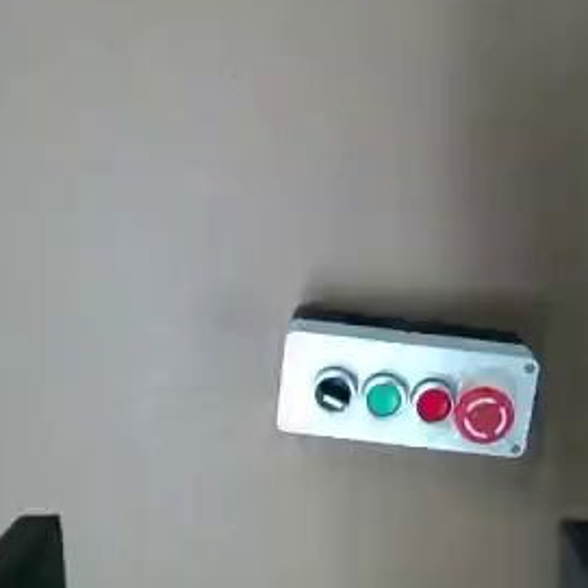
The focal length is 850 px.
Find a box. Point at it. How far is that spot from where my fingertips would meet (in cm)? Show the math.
Where the fingertips would meet: pixel (317, 532), depth: about 15.6 cm
Box: pixel (408, 387), depth: about 55.9 cm
Ahead = object depth - fingertip depth = 55.9 - 15.6 = 40.3 cm
Right of the fingertips: about 4.0 cm
Down from the fingertips: about 3.4 cm
Straight-line distance = sqrt(ahead^2 + right^2 + down^2) = sqrt(40.3^2 + 4.0^2 + 3.4^2) = 40.6 cm
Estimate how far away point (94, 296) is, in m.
0.616
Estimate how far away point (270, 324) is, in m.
0.622
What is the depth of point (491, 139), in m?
0.599
